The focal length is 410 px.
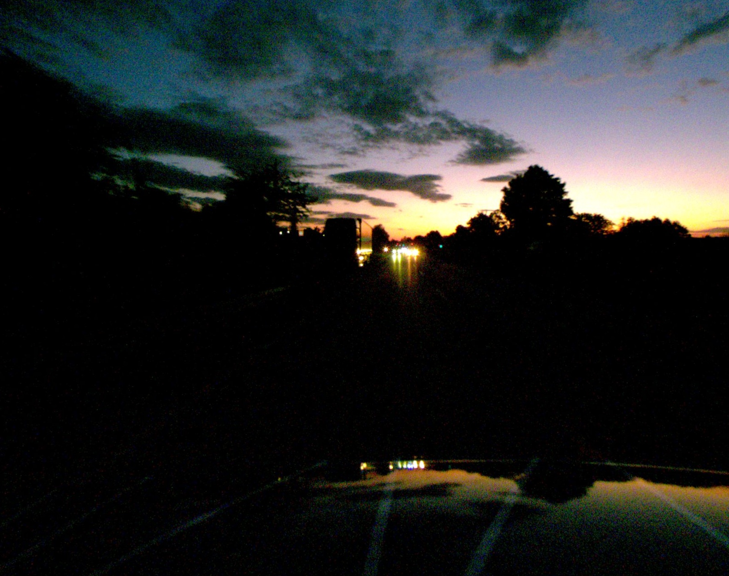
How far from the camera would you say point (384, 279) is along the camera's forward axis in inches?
847

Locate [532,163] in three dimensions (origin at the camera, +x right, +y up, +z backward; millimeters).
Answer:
(24757, 18228, -57665)

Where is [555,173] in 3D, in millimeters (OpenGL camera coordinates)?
(28570, 17073, -58280)

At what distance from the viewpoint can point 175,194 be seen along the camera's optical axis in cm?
2786

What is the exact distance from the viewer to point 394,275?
23.8 m

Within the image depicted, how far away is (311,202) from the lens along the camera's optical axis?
42939mm

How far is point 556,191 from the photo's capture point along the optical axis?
2197 inches

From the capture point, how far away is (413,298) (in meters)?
13.1

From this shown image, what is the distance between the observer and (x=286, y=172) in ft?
138

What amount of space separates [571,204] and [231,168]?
48.9 meters

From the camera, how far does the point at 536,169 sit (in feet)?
189

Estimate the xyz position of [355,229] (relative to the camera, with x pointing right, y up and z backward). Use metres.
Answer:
(-0.65, 4.23, -29.77)

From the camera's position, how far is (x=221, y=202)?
131 ft
